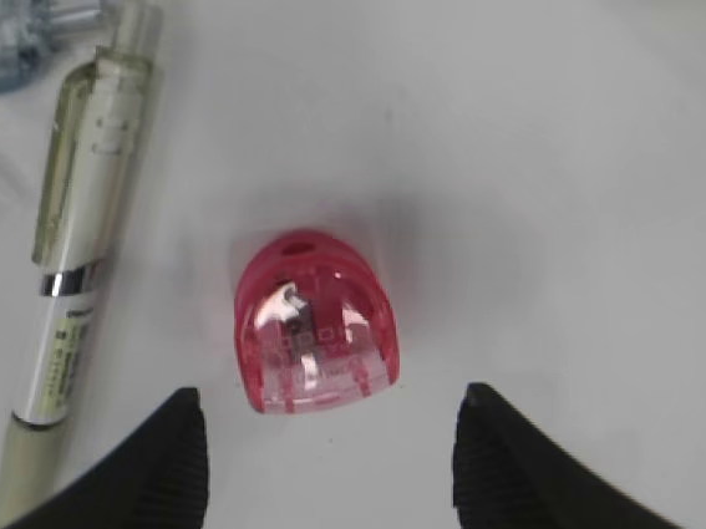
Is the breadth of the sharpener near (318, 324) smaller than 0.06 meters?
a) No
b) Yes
b
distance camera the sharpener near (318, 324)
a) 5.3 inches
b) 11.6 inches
a
